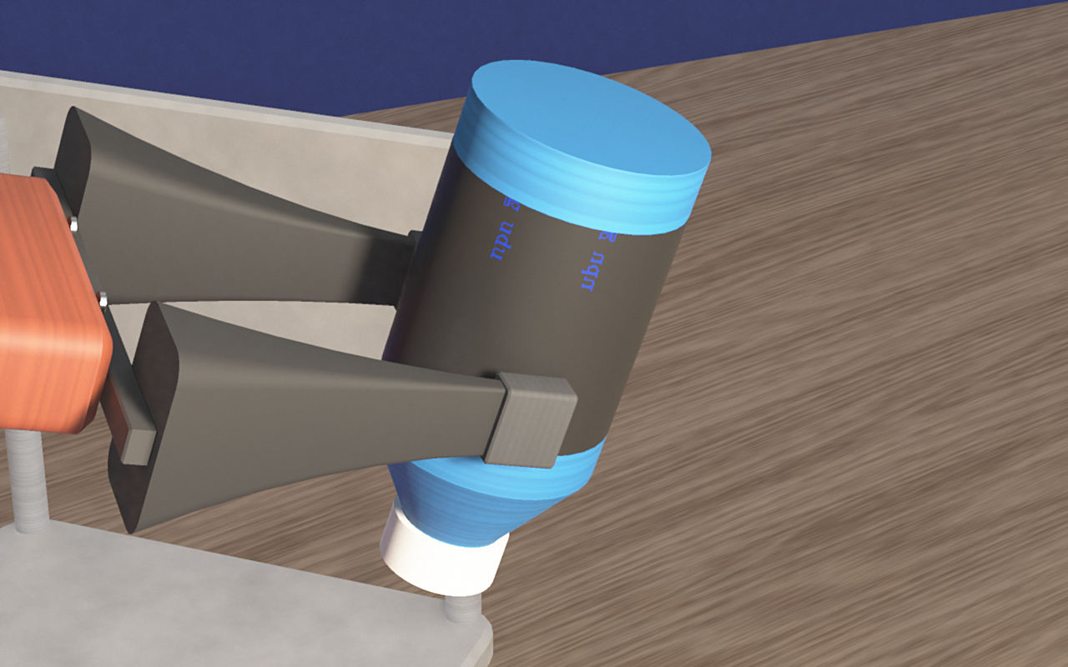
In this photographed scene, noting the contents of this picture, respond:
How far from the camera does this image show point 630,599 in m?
2.71

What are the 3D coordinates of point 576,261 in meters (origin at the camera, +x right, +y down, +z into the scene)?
(0.009, -0.016, 0.532)

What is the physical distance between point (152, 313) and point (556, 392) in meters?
0.10

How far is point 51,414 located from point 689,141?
0.16 meters

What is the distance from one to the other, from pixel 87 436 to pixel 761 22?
1780 millimetres

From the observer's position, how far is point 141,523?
488 millimetres

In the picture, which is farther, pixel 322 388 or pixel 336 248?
pixel 336 248

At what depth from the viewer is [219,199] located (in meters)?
0.56

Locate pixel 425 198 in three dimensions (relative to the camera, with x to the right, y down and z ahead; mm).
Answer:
(-77, -96, 1695)

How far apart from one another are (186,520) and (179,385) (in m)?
2.42

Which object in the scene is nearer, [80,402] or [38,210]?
[80,402]

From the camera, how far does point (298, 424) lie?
0.50 metres

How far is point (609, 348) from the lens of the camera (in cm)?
54.8

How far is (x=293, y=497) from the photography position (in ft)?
9.56

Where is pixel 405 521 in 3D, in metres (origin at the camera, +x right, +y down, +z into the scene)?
(-0.031, 0.046, 0.586)

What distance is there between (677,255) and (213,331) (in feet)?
10.11

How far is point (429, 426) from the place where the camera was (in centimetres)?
52.8

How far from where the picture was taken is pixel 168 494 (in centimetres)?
48.9

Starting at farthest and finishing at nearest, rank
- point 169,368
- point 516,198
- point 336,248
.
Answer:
point 336,248 > point 516,198 > point 169,368

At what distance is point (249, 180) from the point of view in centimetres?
174.0

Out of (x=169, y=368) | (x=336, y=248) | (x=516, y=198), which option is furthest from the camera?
(x=336, y=248)

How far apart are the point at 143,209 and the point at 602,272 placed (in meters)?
0.11
